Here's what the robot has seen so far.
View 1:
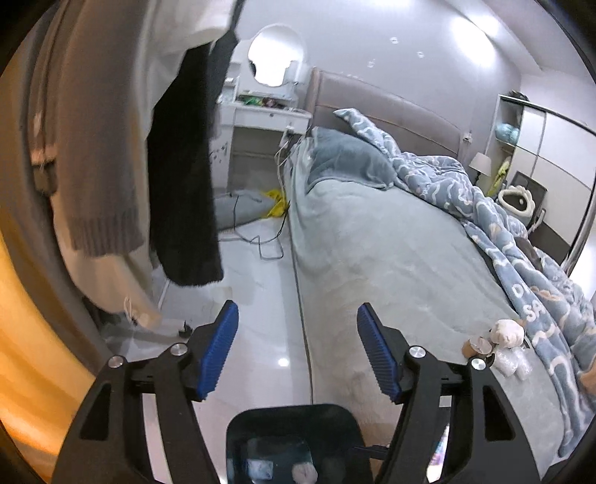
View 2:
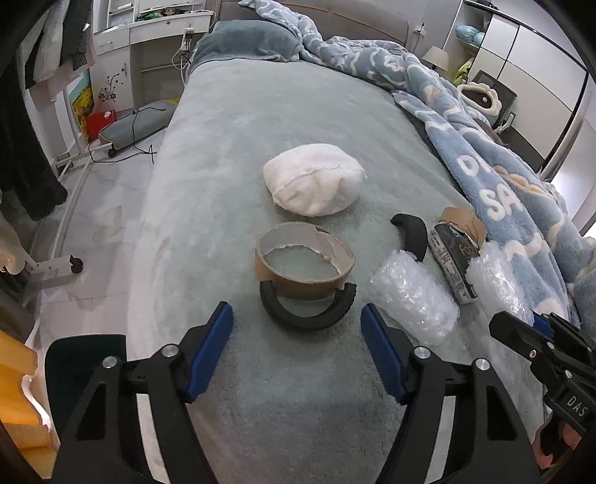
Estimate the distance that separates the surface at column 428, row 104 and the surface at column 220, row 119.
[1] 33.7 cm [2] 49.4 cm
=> 2
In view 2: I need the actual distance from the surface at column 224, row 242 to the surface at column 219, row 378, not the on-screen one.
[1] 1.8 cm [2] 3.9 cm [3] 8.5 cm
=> 3
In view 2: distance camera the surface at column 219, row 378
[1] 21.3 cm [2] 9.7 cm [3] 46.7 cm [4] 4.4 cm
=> 2
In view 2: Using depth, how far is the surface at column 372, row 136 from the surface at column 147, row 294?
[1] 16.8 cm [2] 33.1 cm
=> 2
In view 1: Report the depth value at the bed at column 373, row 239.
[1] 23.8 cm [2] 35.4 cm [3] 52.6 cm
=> 3
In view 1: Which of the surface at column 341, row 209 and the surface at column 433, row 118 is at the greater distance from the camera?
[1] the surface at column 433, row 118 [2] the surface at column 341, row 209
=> 1
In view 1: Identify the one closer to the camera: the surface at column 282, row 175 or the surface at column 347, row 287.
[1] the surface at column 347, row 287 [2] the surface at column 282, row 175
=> 1
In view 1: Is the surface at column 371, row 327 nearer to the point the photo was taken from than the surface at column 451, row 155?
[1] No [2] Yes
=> 2
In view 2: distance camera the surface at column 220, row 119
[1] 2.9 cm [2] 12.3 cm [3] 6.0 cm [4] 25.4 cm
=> 4
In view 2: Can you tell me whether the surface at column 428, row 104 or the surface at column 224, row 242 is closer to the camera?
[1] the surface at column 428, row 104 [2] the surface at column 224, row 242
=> 2
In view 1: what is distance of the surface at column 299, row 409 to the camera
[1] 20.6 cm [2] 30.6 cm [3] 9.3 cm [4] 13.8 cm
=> 2
